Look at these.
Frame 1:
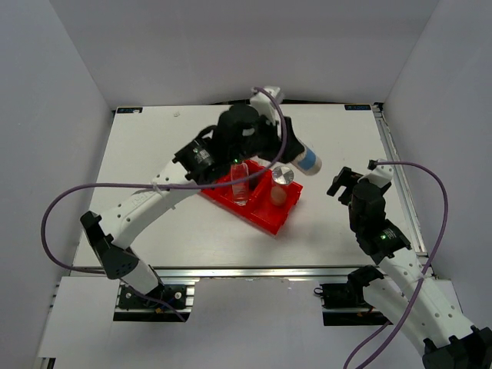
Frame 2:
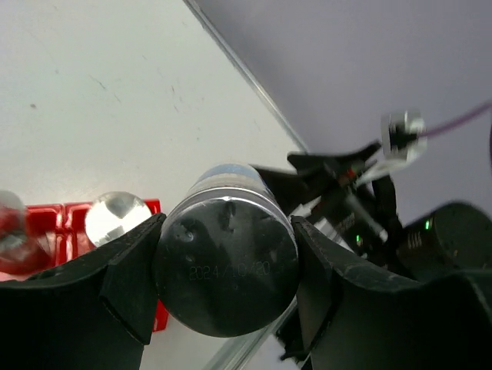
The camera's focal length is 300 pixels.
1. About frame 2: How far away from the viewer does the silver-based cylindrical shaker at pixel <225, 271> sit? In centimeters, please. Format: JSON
{"answer_cm": 10.9}
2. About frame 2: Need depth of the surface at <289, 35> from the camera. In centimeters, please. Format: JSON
{"answer_cm": 62.0}
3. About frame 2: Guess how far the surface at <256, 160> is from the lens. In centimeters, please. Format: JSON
{"answer_cm": 62.1}
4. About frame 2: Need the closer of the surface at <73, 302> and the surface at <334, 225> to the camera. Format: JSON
{"answer": "surface at <73, 302>"}
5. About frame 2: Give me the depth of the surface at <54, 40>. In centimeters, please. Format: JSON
{"answer_cm": 50.7}
